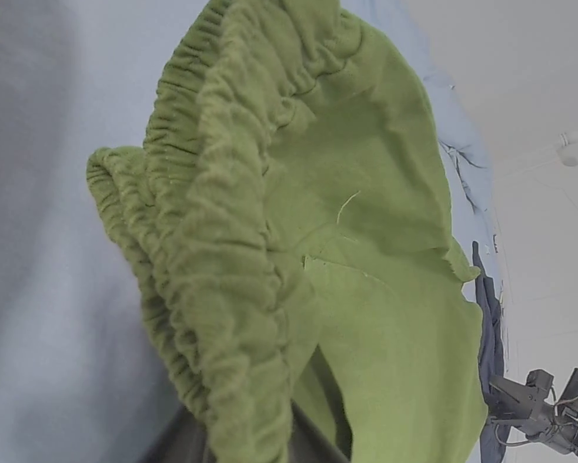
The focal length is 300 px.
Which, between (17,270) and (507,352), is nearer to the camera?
(17,270)

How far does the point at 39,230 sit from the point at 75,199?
17mm

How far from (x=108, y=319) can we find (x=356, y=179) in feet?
0.378

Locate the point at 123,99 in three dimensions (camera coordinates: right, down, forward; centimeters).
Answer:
(-7.0, -5.8, 11.4)

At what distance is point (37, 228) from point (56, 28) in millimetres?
93

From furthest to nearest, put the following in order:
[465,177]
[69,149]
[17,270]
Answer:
[465,177] → [69,149] → [17,270]

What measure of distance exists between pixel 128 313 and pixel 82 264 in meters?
0.024

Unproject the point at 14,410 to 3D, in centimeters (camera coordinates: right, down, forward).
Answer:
(-7.9, 5.4, 5.8)

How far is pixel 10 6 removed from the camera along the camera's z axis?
77mm

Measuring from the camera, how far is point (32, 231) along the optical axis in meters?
0.076

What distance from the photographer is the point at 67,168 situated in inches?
3.54

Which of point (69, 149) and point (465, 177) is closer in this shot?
point (69, 149)

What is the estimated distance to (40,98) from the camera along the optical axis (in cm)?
8.5

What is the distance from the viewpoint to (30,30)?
0.084 meters

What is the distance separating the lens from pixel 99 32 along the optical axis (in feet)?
0.362

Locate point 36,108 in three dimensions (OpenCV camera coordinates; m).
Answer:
(-0.091, -0.047, 0.084)

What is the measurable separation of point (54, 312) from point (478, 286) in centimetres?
73.5

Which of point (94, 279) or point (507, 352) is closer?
point (94, 279)

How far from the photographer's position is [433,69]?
2.001 ft

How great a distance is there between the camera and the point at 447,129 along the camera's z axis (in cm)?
67.6

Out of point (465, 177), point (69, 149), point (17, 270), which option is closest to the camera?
point (17, 270)

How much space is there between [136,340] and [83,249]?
0.037m

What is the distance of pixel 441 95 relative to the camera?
622mm
